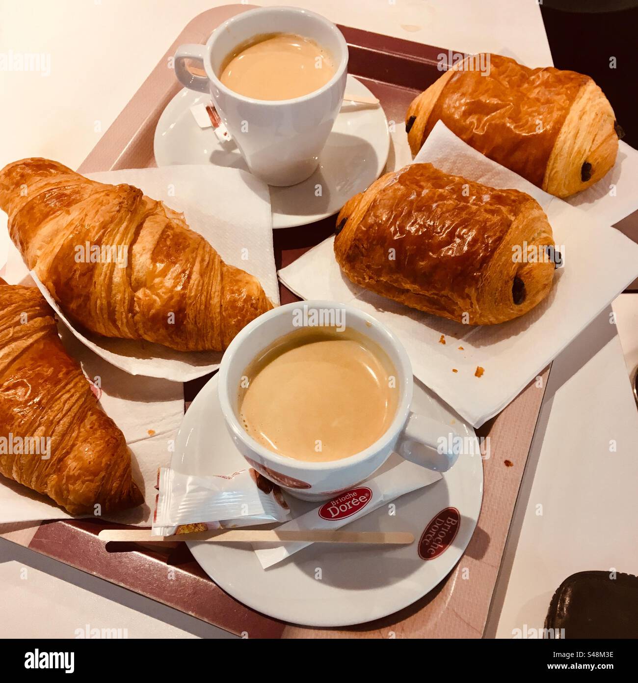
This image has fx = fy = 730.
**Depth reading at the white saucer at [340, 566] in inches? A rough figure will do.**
14

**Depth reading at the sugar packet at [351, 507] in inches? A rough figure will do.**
14

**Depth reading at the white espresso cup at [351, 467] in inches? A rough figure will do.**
12

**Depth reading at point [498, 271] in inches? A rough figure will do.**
16

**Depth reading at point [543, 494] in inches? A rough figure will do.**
16

